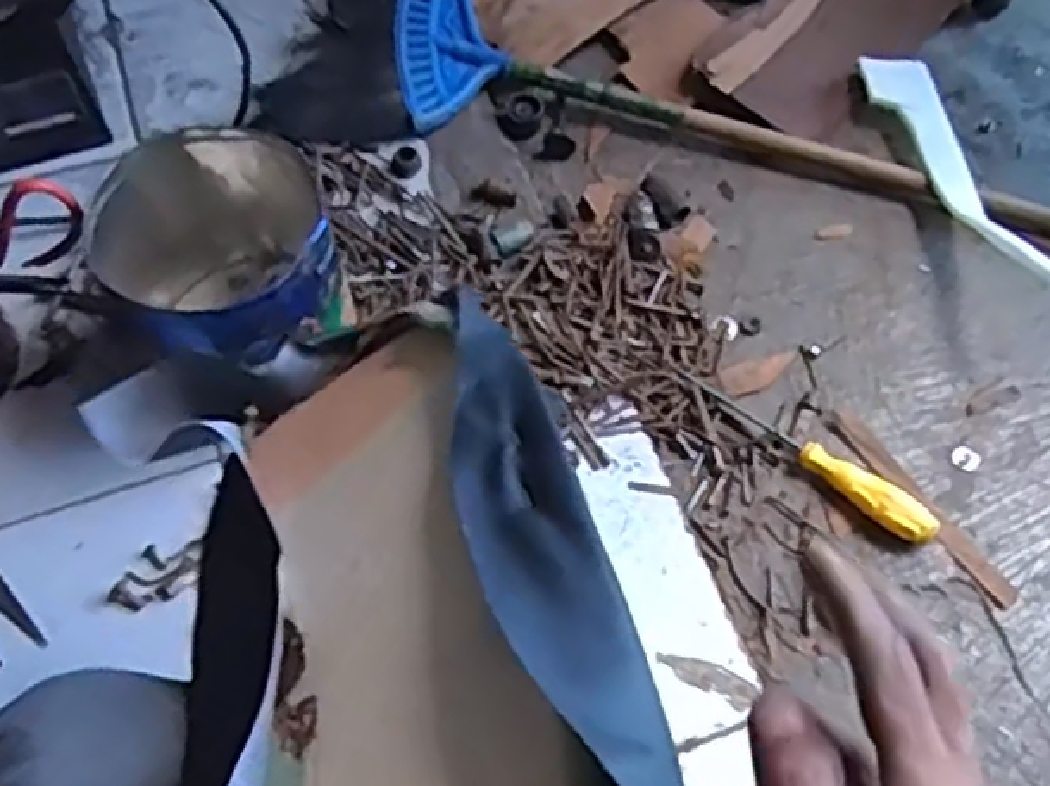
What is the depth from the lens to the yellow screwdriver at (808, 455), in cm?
79.3
